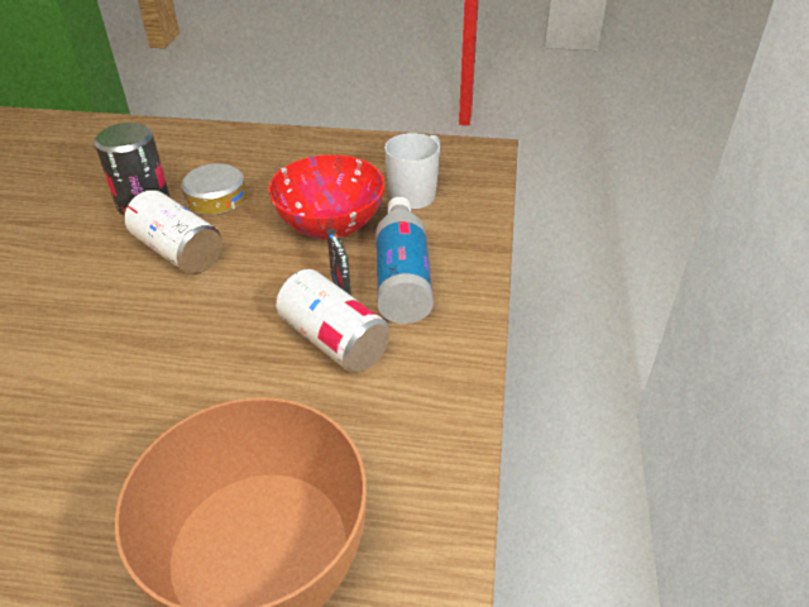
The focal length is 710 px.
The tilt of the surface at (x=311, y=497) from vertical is 90°.
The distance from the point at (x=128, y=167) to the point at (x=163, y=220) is 11.3cm.
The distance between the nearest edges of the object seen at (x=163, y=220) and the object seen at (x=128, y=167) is 3.0cm.
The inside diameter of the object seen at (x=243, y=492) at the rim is 18.7cm.
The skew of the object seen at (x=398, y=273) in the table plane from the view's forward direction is 2°.
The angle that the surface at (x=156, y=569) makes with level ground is 71°.
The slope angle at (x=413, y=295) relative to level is 90°.
